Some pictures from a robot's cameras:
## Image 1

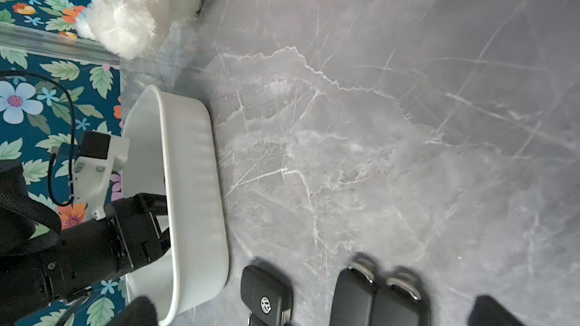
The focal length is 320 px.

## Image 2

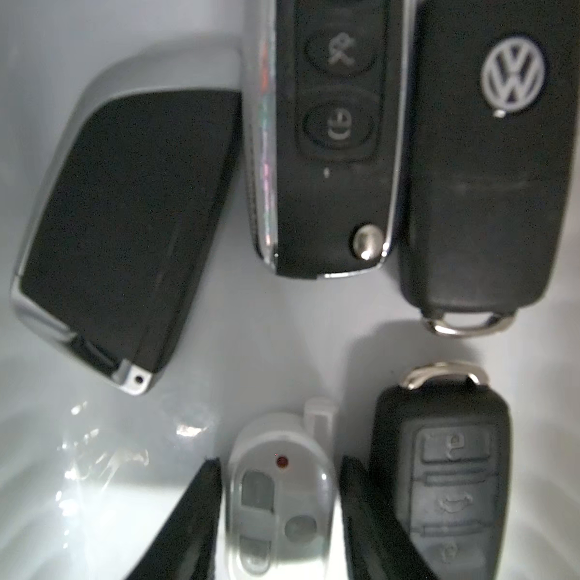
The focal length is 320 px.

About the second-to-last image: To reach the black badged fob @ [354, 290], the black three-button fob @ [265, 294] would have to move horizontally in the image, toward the right.
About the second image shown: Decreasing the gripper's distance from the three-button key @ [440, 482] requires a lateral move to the right.
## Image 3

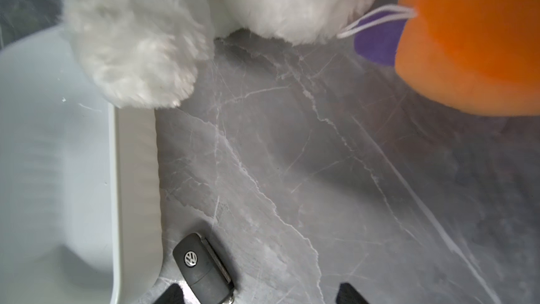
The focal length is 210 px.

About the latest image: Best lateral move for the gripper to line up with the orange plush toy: right.
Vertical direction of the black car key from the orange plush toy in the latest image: down
